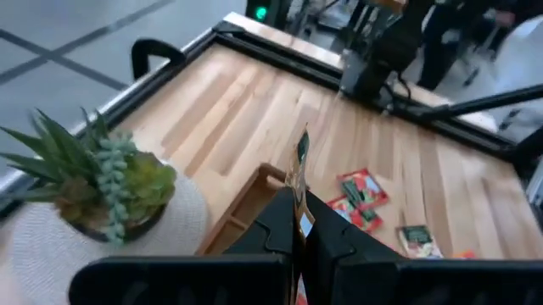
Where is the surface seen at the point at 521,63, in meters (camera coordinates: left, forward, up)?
(-3.044, 3.345, 1.136)

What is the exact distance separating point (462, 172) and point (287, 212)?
59.2 cm

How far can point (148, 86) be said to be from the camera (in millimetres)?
469

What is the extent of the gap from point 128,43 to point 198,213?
206.1 centimetres

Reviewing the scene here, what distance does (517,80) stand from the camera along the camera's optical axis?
3.06 m

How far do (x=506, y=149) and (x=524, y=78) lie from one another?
3.57 metres

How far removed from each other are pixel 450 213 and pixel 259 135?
34.8cm

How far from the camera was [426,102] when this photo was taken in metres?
0.68

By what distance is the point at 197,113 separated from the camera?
46.8 cm

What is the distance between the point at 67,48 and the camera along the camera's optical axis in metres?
1.75

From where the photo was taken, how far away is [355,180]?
447mm

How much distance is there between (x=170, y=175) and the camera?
11.06 inches

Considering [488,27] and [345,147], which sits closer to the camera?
[345,147]

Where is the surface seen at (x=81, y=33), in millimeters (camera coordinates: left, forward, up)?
(1337, 1898, 853)

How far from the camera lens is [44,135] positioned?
0.728ft

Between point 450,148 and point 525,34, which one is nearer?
point 450,148

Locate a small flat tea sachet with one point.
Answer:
(300, 163)

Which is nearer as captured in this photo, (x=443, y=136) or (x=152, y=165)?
(x=152, y=165)
